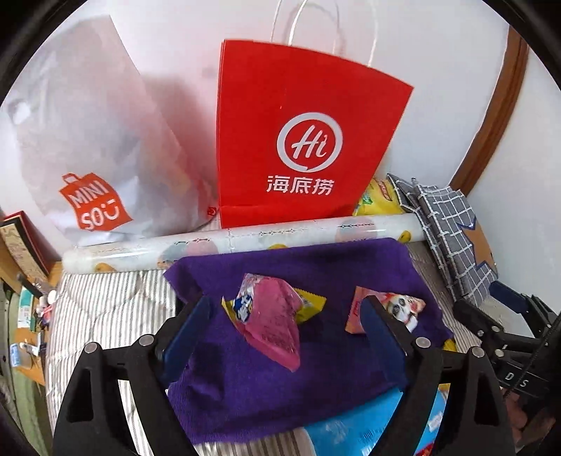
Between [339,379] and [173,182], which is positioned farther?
[173,182]

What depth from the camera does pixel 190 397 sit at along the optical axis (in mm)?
143

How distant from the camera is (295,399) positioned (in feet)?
0.608

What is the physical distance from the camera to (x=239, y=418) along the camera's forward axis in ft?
0.507

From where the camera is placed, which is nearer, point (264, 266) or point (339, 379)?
point (339, 379)

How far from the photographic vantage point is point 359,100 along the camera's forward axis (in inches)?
8.09

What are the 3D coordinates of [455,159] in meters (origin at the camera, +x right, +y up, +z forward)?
(0.509, 0.236, 0.461)

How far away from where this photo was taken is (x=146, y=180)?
19.6cm

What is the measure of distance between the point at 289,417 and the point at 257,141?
0.305 m

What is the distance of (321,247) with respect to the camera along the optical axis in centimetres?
29.7

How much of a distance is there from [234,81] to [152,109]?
10.4 cm

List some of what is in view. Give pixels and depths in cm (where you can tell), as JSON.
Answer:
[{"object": "panda-print packet", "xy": [403, 309], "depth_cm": 22.7}, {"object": "blue package", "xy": [368, 424]}, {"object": "white Miniso bag", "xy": [91, 168]}, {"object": "pink snack packet", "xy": [274, 326], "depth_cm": 18.9}, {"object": "red Hi paper bag", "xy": [298, 140], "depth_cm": 24.3}, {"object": "printed roll", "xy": [245, 235], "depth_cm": 27.3}]

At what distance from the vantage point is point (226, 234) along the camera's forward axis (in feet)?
0.879

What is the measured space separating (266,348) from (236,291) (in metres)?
0.097

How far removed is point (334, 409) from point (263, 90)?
332mm

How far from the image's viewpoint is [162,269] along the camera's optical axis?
9.95 inches

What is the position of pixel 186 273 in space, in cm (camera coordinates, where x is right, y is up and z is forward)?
(-11.7, -4.2, 23.6)

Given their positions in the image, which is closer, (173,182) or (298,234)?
(173,182)
